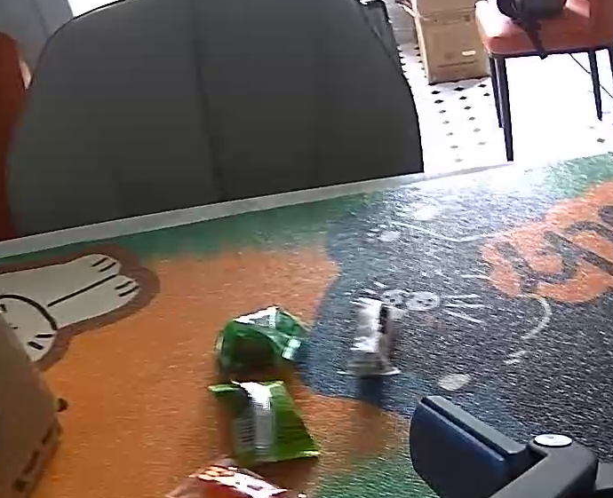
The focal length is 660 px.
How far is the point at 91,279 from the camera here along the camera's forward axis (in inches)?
20.48

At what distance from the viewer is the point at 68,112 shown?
2.356 feet

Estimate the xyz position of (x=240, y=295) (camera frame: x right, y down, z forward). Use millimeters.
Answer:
(-46, 32, 463)

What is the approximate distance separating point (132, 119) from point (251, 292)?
366 millimetres

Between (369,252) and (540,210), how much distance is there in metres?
0.13

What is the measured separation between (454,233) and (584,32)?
146.5cm

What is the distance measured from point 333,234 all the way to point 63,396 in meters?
0.23

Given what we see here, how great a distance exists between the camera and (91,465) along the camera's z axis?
13.80 inches

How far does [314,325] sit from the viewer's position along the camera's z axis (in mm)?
421

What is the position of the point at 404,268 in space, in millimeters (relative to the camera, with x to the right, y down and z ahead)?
(68, 13, 453)

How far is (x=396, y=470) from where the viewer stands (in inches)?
12.46

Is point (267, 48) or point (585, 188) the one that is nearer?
point (585, 188)

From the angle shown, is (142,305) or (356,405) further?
(142,305)

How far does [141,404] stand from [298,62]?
0.43 metres

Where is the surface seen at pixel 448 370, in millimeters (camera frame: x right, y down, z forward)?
(81, 68, 366)

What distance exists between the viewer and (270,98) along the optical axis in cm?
71.7

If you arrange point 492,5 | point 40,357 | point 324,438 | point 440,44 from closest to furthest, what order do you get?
1. point 324,438
2. point 40,357
3. point 492,5
4. point 440,44

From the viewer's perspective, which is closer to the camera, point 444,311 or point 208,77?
point 444,311

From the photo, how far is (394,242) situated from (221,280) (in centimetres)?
12.9

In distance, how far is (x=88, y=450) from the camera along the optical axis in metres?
0.36

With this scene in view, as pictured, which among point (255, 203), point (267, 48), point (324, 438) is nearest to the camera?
point (324, 438)

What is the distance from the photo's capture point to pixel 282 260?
49.1 cm

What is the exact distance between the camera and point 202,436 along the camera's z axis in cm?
35.7
